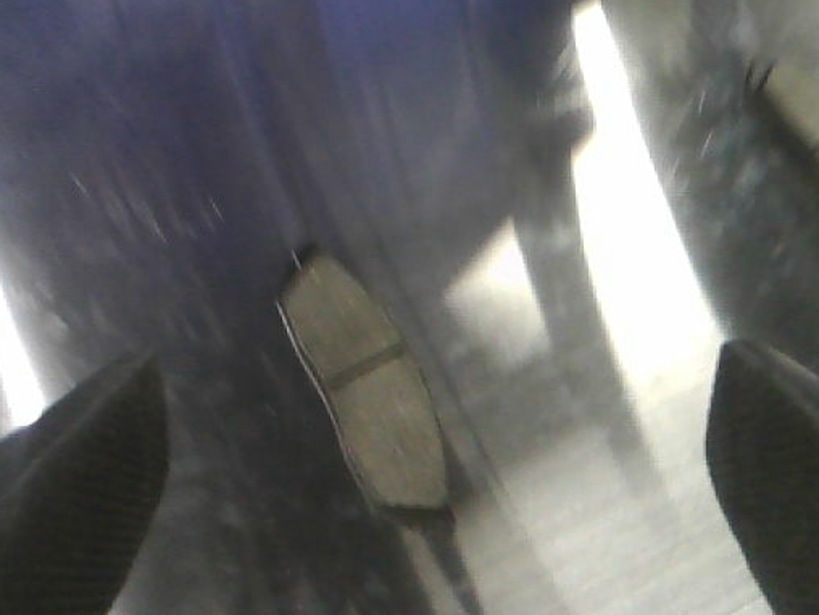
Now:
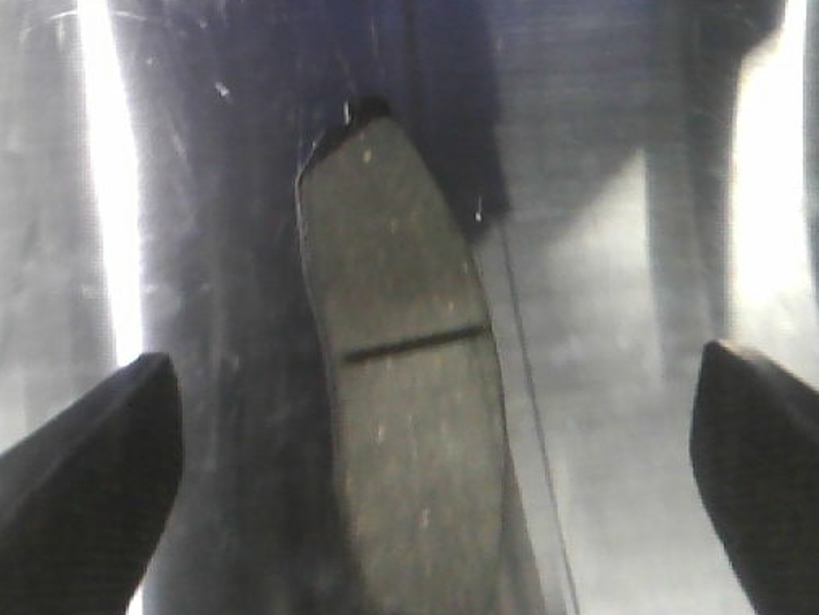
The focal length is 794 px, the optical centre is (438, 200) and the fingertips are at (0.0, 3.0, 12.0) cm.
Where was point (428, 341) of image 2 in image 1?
[376, 362]
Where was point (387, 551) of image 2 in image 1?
[383, 473]
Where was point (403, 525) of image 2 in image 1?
[388, 456]
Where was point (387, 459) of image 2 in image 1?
[370, 427]
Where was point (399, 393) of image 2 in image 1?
[367, 392]
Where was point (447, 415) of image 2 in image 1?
[397, 397]
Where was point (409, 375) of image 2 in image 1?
[370, 381]
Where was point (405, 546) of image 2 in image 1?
[393, 467]
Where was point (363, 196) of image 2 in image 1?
[321, 300]
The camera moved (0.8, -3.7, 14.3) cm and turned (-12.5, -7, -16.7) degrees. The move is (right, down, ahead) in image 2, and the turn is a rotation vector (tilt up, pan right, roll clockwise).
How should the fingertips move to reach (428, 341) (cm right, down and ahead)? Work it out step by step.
In image 1: (376, 362)
Lens distortion: small
Without the rotation = (376, 362) rotated by (12.5, 7, 16.7) degrees = (454, 178)
Shift in y = 178 - 341 = -163 px
Pixels from centre = 178 - 200 = -22 px
Depth = (focal length * move down - pixels from centre * move ahead) / shift = (794 * (-3.7) - (-22) * 14.3) / (-163) = (-2937.8 - (-314.6)) / (-163) = -2623.2 / (-163) = 16.1 cm
Right of the camera = (x - centre x) * depth / focal length = (428 - 438) * 16.1 / 794 = -0.2 cm
Down from the camera = (y - centre y) * depth / focal length = (341 - 200) * 16.1 / 794 = 2.9 cm
Offset = (right, down, depth) - fingertips = (-0.2, 2.9, 16.1) - (0.0, 3.0, 12.0) = (-0.2, -0.1, 4.1) cm
Between the fingers? no
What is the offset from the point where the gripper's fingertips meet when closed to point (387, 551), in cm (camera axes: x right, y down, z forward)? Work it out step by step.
In image 1: (383, 473)
Lens distortion: small
Without the rotation = (383, 473) rotated by (12.5, 7, 16.7) degrees = (432, 279)
Shift in y = 279 - 551 = -272 px
Pixels from centre = 279 - 200 = 79 px
Depth = (focal length * move down - pixels from centre * move ahead) / shift = (794 * (-3.7) - 79 * 14.3) / (-272) = (-2937.8 - 1129.7) / (-272) = -4067.5 / (-272) = 15.0 cm
Right of the camera = (x - centre x) * depth / focal length = (387 - 438) * 15.0 / 794 = -1.0 cm
Down from the camera = (y - centre y) * depth / focal length = (551 - 200) * 15.0 / 794 = 6.6 cm
Offset = (right, down, depth) - fingertips = (-1.0, 6.6, 15.0) - (0.0, 3.0, 12.0) = (-1.0, 3.6, 3.0) cm
Between the fingers? no
